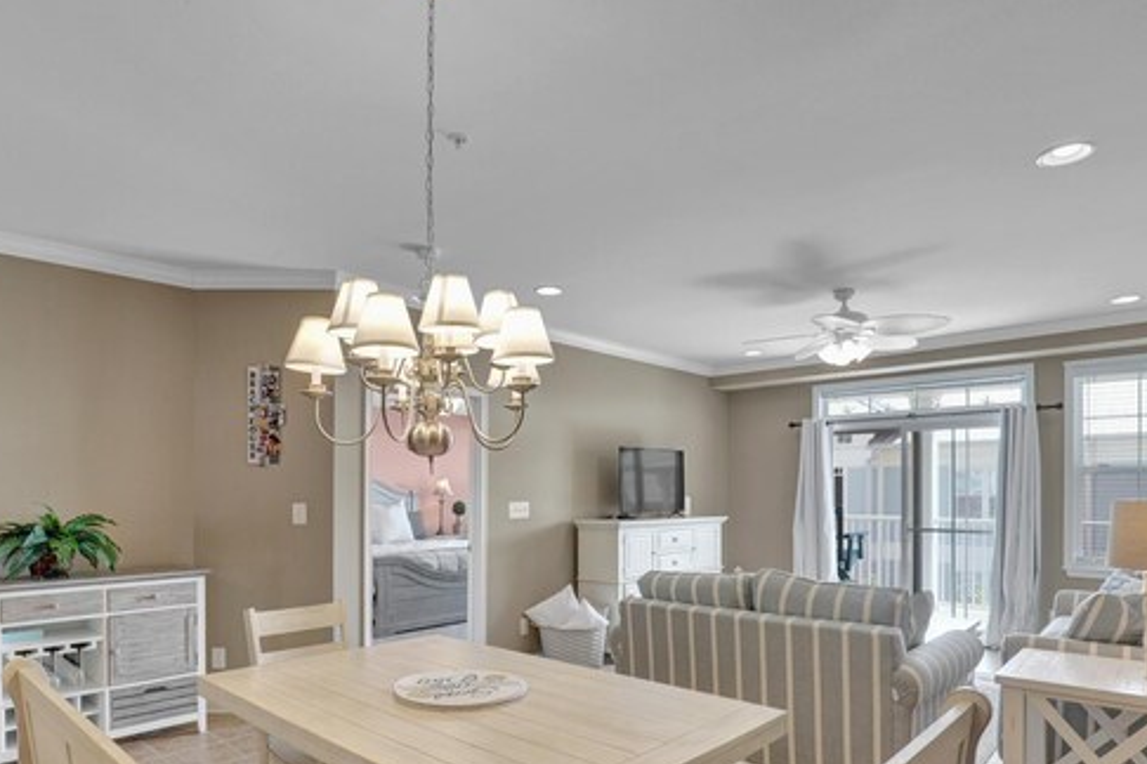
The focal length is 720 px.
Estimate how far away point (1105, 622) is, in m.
3.027
